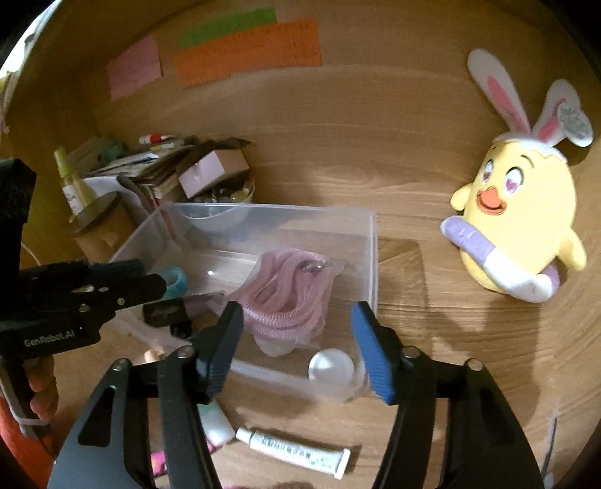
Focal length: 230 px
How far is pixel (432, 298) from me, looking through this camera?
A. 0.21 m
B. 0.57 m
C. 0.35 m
A
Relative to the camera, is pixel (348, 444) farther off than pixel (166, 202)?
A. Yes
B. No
B
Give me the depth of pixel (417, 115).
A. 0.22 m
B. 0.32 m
A
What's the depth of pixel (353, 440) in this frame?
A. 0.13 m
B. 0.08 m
A
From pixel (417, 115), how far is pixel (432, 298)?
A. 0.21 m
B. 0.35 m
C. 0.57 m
A
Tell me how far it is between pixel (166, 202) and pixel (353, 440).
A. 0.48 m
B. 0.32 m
B
